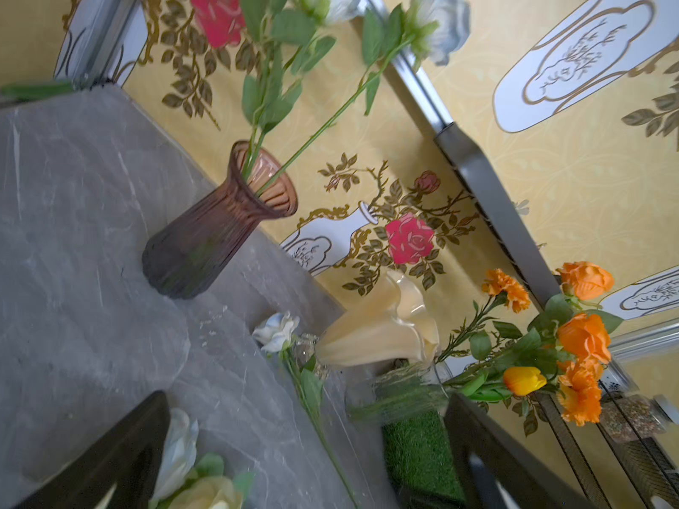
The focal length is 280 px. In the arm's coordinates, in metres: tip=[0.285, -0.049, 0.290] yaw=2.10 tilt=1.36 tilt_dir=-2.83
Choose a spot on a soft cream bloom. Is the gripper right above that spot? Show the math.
Soft cream bloom: pixel (273, 333)
Spot straight below the gripper: (53, 499)
Error right in the picture ≈ 0.185 m
Error up in the picture ≈ 0.202 m
Picture right, in the arm's axes = (cos(yaw), sin(yaw)) = (cos(2.10), sin(2.10)) = (-0.505, 0.863)
Picture up, in the arm's axes = (-sin(yaw), cos(yaw)) = (-0.863, -0.505)
Move = error right · picture right + error up · picture up = 0.185 · (-0.505, 0.863) + 0.202 · (-0.863, -0.505) = (-0.268, 0.058) m
New position = tip + move = (0.285, -0.049) + (-0.268, 0.058) = (0.017, 0.009) m
Distance to move = √((-0.268)² + 0.058²) = 0.274 m
Lined up (within 0.02 m)? 0.274 ≥ 0.02, so no
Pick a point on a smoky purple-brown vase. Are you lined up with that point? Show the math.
Smoky purple-brown vase: pixel (186, 255)
Spot straight below the gripper: (53, 499)
Error right in the picture ≈ 0.007 m
Error up in the picture ≈ 0.214 m
Picture right, in the arm's axes = (cos(yaw), sin(yaw)) = (cos(2.10), sin(2.10)) = (-0.505, 0.863)
Picture up, in the arm's axes = (-sin(yaw), cos(yaw)) = (-0.863, -0.505)
Move = error right · picture right + error up · picture up = 0.007 · (-0.505, 0.863) + 0.214 · (-0.863, -0.505) = (-0.188, -0.102) m
New position = tip + move = (0.285, -0.049) + (-0.188, -0.102) = (0.097, -0.151) m
Distance to move = √((-0.188)² + (-0.102)²) = 0.214 m
Lined up (within 0.02 m)? 0.214 ≥ 0.02, so no
